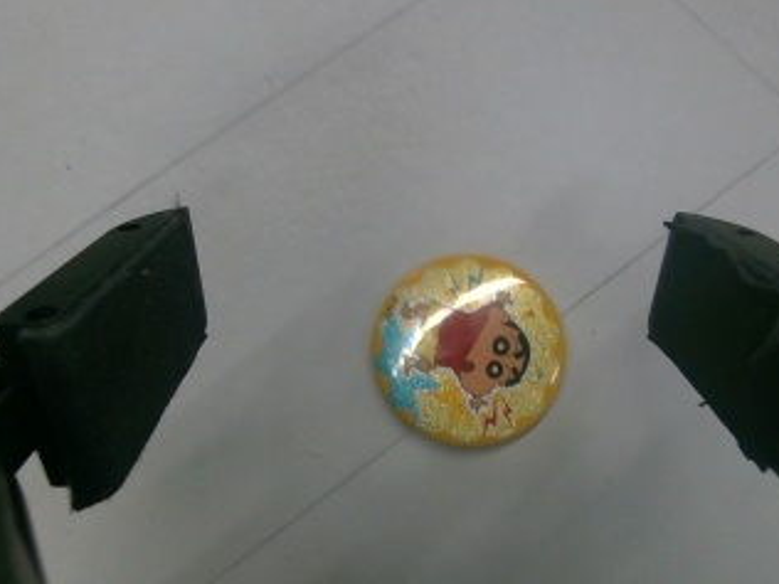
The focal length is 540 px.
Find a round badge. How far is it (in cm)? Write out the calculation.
Position in the image: (469, 338)
Edges: (373, 351), (565, 351)
Size in pixels = 565 - 373 = 192 px
Real size ≈ 4.4 cm
Distance from the camera = focal length * real size / size in pixels = 540 * 4.4 / 192 = 12.4 cm
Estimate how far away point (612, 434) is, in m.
0.121
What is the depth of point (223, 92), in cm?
14.9
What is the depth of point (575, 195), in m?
0.135
